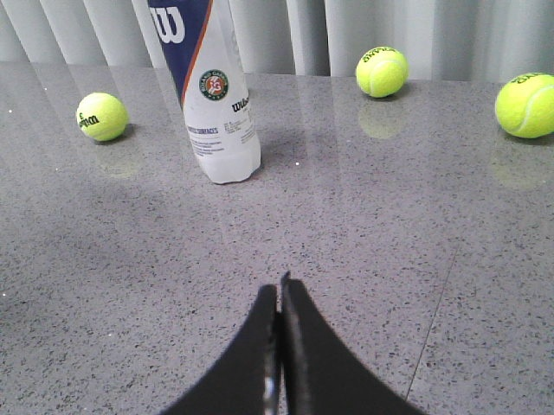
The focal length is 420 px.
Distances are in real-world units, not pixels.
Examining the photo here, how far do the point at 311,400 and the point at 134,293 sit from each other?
1.026ft

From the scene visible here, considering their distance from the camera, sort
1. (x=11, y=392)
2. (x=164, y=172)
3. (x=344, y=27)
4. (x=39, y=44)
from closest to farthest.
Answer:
(x=11, y=392)
(x=164, y=172)
(x=344, y=27)
(x=39, y=44)

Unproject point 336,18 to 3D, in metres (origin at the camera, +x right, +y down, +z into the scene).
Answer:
(0.085, -0.274, 0.648)

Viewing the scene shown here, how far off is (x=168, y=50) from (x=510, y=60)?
450 mm

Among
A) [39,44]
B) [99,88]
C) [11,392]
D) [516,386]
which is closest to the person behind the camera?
[516,386]

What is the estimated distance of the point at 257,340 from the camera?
84mm

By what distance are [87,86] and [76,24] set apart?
17.9 centimetres

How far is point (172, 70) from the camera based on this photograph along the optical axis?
15.24 inches

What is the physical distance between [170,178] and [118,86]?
1.424 ft

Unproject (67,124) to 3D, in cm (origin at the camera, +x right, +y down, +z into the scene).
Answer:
(-34.9, -12.1, 70.1)

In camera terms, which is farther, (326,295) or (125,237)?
(125,237)

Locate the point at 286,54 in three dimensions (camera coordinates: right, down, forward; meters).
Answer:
(0.010, -0.251, 0.737)

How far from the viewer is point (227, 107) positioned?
1.325 feet

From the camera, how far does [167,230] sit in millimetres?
412

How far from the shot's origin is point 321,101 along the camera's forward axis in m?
0.610

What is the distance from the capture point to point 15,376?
29.9 centimetres

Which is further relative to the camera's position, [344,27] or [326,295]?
[344,27]

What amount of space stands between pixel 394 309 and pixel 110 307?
0.219 metres

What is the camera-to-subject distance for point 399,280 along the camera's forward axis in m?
0.313

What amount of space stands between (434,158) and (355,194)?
0.323 feet

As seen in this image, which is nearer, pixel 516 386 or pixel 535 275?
pixel 516 386

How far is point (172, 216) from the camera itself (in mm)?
430

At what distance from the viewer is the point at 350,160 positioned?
1.519 feet
